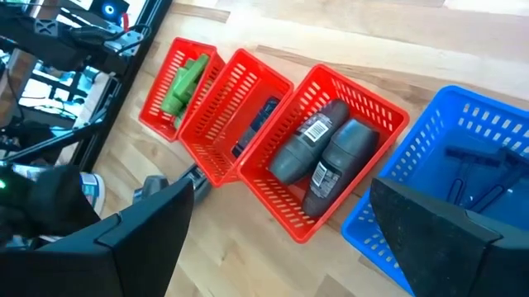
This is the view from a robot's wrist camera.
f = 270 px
Suppose the blue basket at (x=467, y=120) gets nudged to the left in the picture; would it end up more centred?
=> yes
Scanning this image left to right, as in English, would you reach the blue basket at (x=467, y=120) before or after the centre?
=> after
